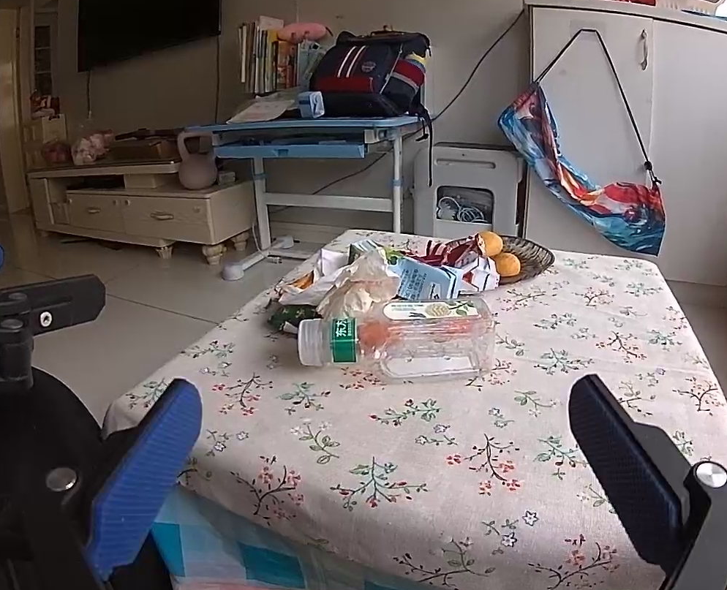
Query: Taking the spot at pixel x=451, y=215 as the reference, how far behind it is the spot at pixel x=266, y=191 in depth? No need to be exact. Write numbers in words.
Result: twenty-six centimetres
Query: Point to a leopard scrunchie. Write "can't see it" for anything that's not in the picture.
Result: can't see it
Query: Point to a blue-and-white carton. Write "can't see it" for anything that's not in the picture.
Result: x=429, y=280
